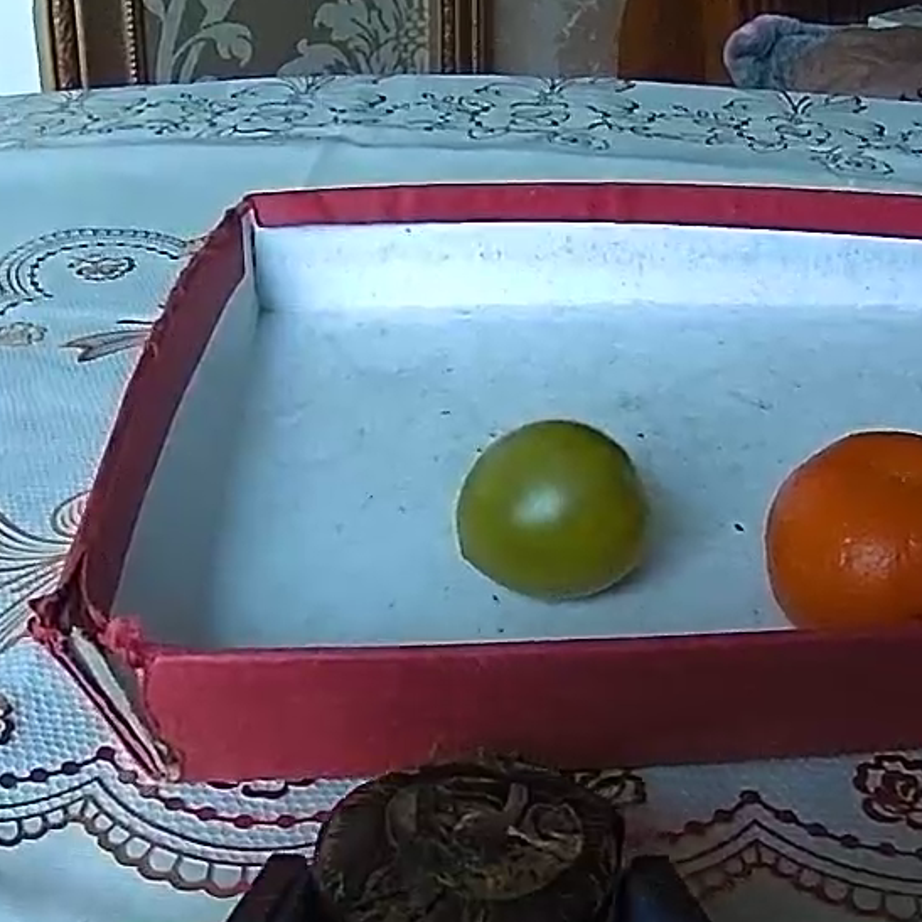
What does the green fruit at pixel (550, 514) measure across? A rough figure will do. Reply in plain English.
Looks like 34 millimeters.
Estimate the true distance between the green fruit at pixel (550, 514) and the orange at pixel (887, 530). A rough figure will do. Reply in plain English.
Around 58 millimeters, point to point.
